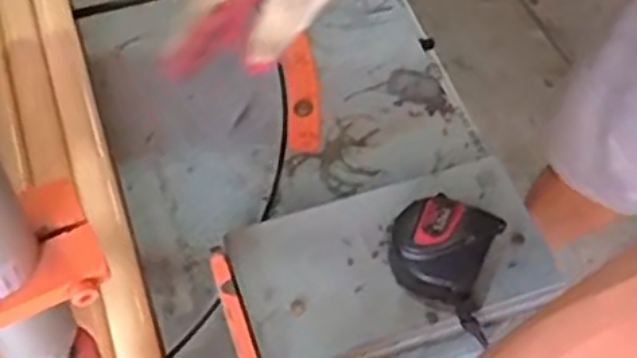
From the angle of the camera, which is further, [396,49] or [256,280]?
[396,49]

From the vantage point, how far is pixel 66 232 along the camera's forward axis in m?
0.336

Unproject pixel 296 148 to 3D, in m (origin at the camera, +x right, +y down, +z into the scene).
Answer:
(-0.016, -0.023, 0.644)

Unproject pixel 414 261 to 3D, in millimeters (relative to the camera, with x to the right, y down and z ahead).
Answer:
(59, 51, 532)

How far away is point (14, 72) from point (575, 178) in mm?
552

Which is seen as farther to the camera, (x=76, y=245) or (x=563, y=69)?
(x=563, y=69)

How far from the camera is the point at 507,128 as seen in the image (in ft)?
5.005

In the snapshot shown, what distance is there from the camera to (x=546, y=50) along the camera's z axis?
5.257 feet

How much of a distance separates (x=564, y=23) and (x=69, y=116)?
3.919 feet

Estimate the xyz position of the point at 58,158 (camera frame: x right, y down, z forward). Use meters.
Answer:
(-0.187, -0.015, 0.619)

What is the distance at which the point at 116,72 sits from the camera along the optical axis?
67.1 centimetres

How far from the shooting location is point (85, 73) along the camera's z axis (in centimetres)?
66.5

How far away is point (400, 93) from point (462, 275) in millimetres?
195

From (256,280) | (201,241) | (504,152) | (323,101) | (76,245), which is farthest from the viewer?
(504,152)

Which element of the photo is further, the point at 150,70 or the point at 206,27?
the point at 150,70

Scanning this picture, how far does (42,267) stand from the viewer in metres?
0.325

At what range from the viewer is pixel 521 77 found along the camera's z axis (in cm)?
159.5

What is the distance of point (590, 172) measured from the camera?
852 millimetres

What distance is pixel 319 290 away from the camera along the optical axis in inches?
21.59

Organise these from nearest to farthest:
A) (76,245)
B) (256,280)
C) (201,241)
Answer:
(76,245) → (256,280) → (201,241)

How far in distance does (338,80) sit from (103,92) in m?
0.182

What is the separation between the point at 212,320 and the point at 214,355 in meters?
0.025

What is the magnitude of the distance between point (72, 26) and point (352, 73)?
0.740 feet
